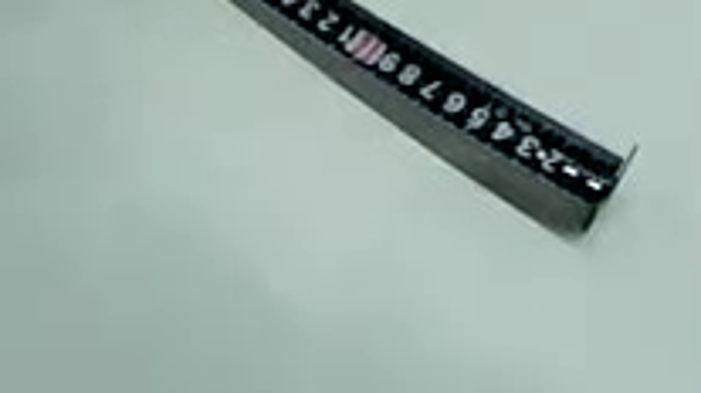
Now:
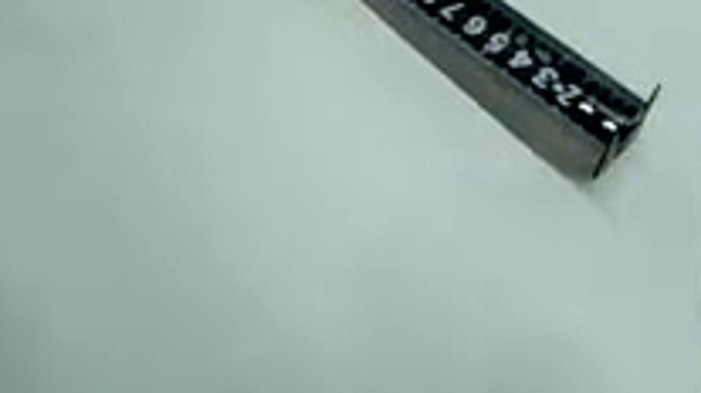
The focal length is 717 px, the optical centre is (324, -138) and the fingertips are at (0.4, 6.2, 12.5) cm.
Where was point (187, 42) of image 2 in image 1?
[174, 146]
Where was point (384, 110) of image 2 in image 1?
[376, 193]
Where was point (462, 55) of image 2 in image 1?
[445, 133]
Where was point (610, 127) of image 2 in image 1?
[594, 187]
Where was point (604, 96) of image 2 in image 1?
[585, 158]
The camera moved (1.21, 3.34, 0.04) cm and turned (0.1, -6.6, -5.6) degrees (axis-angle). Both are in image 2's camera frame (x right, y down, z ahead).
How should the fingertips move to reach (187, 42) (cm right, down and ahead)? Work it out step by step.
Match in image 1: (174, 146)
Lens distortion: too large to triangulate
Depth ≈ 23.5 cm
Right of the camera ≈ -4.6 cm
Down from the camera ≈ 6.1 cm
From the fingertips = (right, down, depth) − fingertips = (-4.6, 6.1, 23.5) − (0.4, 6.2, 12.5) = (-5.0, -0.1, 11.0) cm
Between the fingers? no
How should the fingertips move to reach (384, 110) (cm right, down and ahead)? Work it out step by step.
Match in image 1: (376, 193)
Lens distortion: too large to triangulate
Depth ≈ 20.9 cm
Right of the camera ≈ 1.8 cm
Down from the camera ≈ 7.5 cm
From the fingertips = (right, down, depth) − fingertips = (1.8, 7.5, 20.9) − (0.4, 6.2, 12.5) = (1.4, 1.3, 8.4) cm
Between the fingers? no
